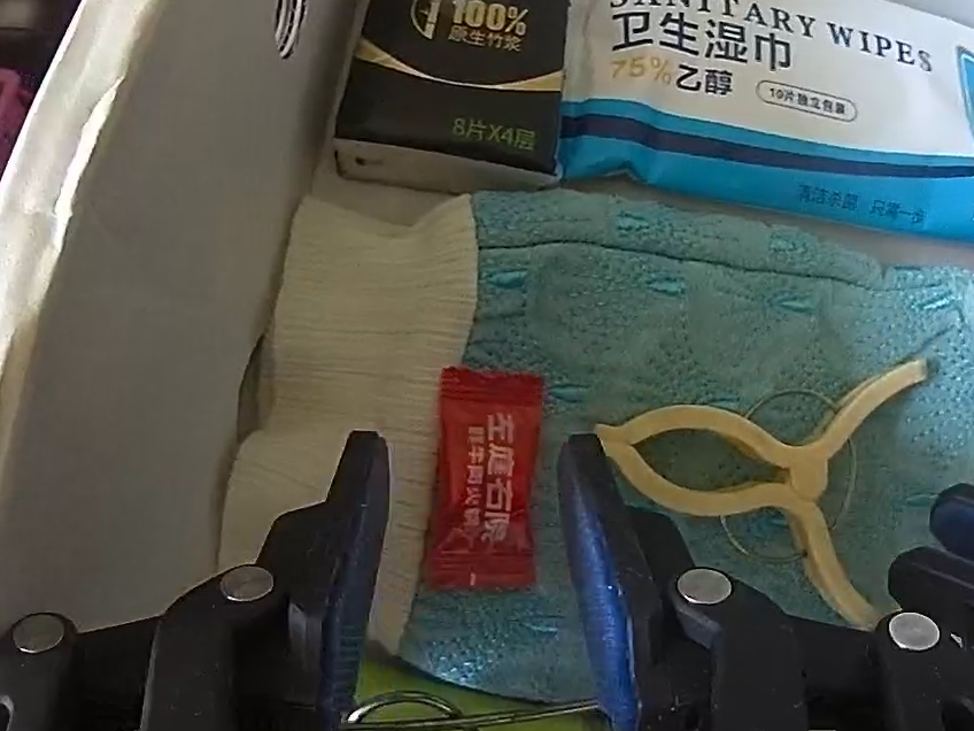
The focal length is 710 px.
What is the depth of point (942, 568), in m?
0.104
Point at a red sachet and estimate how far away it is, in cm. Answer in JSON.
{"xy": [485, 478], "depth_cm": 14.8}
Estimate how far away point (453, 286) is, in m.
0.157
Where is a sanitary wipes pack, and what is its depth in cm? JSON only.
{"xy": [775, 76], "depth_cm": 17.0}
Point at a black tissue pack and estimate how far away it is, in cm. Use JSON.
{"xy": [454, 53], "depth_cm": 16.4}
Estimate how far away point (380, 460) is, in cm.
11.5
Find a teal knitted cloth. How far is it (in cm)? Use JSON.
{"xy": [718, 306], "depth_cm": 16.5}
